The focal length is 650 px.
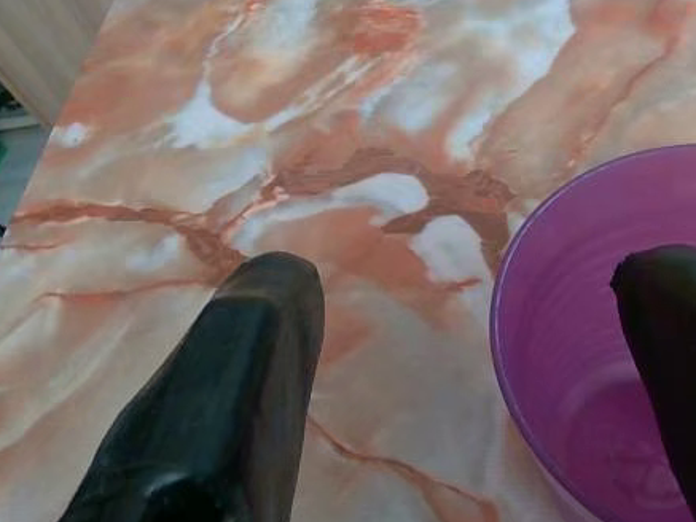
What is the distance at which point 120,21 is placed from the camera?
369 mm

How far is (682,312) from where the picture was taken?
0.079 metres

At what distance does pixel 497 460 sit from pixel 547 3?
0.209 m

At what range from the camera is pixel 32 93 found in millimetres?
1273

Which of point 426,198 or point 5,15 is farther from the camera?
point 5,15

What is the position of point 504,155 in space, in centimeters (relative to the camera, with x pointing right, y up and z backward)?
(6.0, 4.0, -24.3)

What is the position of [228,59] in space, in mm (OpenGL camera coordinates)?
(-59, 101, -322)

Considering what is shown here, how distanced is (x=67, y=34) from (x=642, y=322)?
1.246 meters

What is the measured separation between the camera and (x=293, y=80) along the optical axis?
300mm

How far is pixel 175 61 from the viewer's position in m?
0.332

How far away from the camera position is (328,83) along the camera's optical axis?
0.292m

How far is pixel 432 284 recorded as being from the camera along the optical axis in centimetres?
22.0

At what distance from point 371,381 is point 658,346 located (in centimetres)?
12.5

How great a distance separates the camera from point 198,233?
10.24 inches

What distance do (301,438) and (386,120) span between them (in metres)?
0.202

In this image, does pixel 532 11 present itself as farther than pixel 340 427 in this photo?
Yes

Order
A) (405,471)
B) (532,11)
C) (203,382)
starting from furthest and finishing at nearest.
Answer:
(532,11)
(405,471)
(203,382)

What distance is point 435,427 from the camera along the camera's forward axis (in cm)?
19.2

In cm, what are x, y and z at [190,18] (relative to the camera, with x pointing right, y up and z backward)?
(-8.6, 13.3, -35.2)

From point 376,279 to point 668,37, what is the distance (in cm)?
16.0

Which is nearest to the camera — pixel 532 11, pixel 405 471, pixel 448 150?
pixel 405 471

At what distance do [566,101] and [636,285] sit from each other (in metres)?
0.175

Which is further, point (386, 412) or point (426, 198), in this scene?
point (426, 198)
